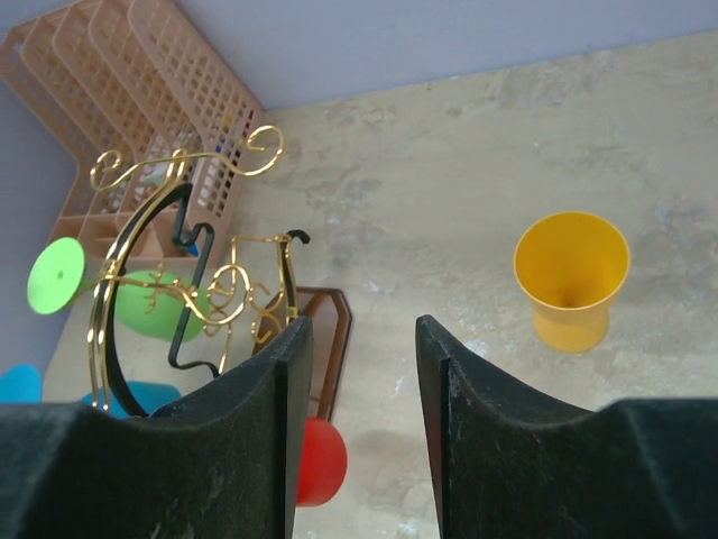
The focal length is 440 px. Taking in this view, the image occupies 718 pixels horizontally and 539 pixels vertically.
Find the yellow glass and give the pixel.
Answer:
(572,281)

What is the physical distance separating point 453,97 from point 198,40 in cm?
40.3

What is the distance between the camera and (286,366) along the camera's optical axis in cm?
9.8

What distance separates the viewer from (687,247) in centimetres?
46.1

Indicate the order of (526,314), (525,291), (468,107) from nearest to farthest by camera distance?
(525,291)
(526,314)
(468,107)

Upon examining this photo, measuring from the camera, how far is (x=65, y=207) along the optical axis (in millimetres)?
801

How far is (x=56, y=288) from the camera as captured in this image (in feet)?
1.344

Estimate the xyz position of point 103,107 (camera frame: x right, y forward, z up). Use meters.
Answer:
(-0.424, 0.702, 0.271)

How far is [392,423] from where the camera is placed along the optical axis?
1.688 ft

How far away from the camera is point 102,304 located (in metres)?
0.350

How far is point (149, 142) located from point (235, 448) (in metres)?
0.865

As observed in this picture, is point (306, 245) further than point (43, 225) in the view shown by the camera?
No

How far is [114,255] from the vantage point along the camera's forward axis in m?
0.359

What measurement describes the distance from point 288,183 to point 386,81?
0.229 metres

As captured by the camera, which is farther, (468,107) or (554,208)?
(468,107)

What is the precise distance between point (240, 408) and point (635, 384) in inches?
18.51

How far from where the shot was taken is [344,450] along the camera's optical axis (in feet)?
1.354

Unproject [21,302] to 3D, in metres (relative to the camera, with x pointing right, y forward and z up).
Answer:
(-0.626, 0.790, -0.049)
